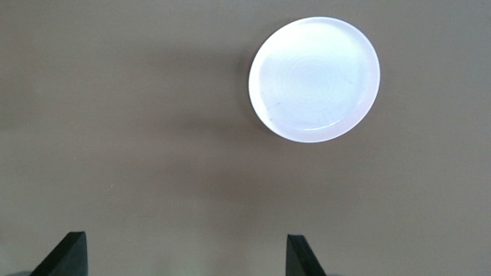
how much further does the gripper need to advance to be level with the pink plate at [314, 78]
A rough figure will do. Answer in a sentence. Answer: The approach depth from the fingertips to the pink plate at [314, 78] is about 35 cm.
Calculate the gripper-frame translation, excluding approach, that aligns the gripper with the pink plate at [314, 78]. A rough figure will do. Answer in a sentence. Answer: The sideways and vertical offset from the gripper's axis to the pink plate at [314, 78] is 17 cm right and 8 cm up.
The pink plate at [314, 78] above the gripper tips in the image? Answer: Yes.
